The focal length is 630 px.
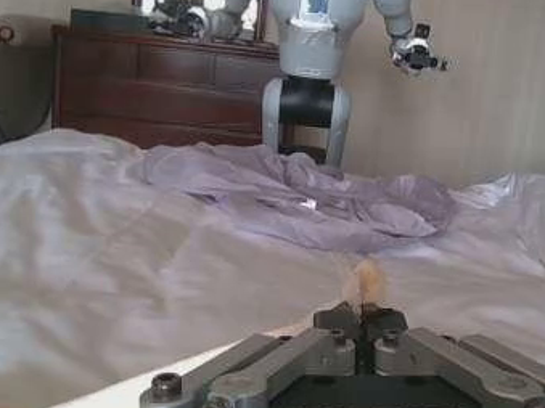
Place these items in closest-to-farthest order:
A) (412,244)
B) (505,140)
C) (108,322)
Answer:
(108,322) < (412,244) < (505,140)

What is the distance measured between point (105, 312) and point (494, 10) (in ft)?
10.236

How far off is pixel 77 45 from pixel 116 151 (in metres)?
1.682

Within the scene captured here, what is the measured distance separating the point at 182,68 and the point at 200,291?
2386 mm

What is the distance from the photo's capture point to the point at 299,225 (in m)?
0.965

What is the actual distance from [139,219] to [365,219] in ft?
1.139

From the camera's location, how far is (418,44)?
1.644 meters

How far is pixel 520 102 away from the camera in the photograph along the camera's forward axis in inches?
130.89

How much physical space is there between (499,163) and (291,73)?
6.427ft

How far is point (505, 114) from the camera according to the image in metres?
3.350

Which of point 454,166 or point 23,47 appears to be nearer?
point 23,47

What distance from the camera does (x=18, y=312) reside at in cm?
61.1

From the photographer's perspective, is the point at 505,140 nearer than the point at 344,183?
No

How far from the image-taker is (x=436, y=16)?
3.271m

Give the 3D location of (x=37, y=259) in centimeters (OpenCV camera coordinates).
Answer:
(-27.4, 6.4, 76.6)

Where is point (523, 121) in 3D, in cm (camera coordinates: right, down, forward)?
(137.8, -45.5, 334.7)

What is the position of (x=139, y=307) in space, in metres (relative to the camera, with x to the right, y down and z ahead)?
(-0.137, 0.107, 0.669)

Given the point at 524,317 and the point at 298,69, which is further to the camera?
the point at 298,69

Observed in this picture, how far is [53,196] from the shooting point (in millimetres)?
1051

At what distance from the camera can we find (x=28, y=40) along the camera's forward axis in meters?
2.855

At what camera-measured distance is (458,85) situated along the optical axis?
3.340 m

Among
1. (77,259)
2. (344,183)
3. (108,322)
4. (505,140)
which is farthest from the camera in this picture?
(505,140)

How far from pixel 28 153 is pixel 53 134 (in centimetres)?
16.0
